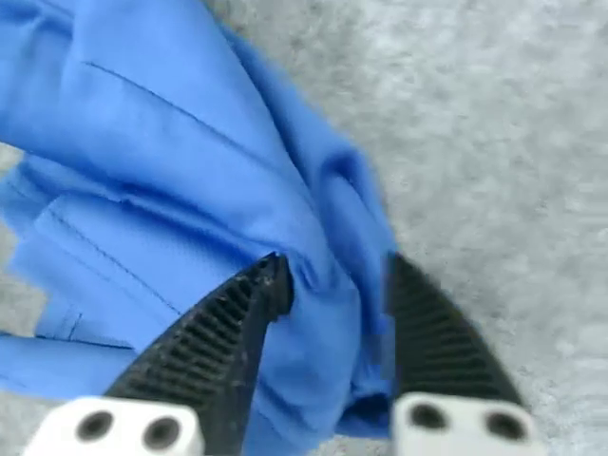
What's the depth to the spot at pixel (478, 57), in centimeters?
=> Roughly 14.5 cm.
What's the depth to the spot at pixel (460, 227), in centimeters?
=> Roughly 17.0 cm.
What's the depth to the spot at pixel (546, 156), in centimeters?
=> Roughly 15.8 cm.
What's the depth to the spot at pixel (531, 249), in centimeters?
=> Roughly 17.3 cm.
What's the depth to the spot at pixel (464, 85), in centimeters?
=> Roughly 14.8 cm.
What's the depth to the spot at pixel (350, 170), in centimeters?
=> Roughly 15.7 cm.
